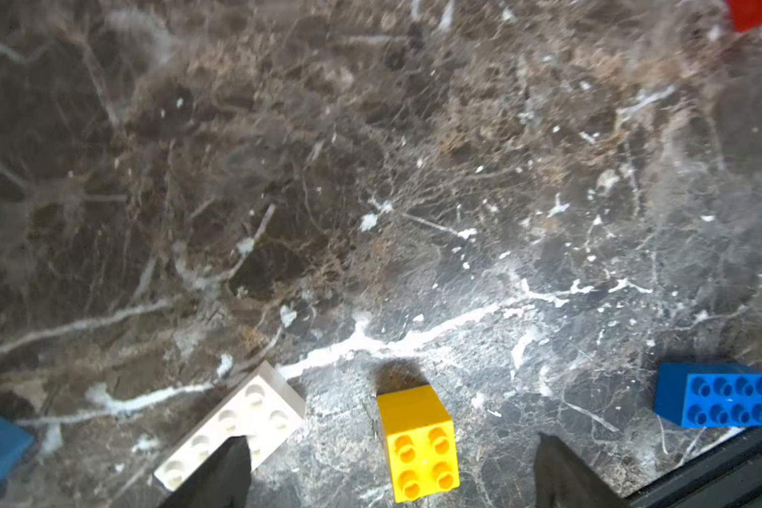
Operator: Which way would a fan aimed from the yellow brick near (418, 441) at the white brick near (246, 417) push the air, left or right as seen by the camera?
Robot: left
Operator: In this photo, which way should my eyes move to go from the white brick near (246, 417) to the yellow brick near (418, 441), right or left?
Robot: right
